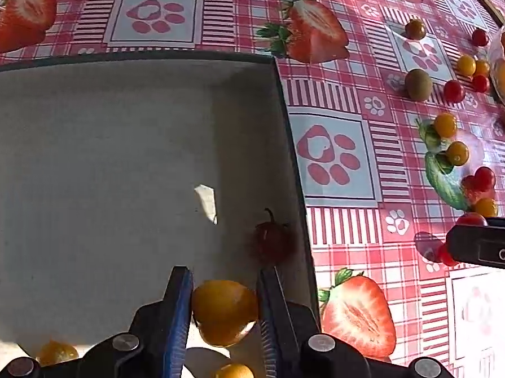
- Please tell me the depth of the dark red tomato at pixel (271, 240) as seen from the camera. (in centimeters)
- Around 18.9 cm.
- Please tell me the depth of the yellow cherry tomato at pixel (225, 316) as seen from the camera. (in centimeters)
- Around 10.9 cm.
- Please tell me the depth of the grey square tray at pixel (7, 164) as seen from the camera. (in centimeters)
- Around 19.8 cm.
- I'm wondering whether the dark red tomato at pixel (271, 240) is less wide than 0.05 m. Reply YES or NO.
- YES.
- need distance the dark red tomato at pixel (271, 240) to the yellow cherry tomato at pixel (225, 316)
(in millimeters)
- Around 85 mm.
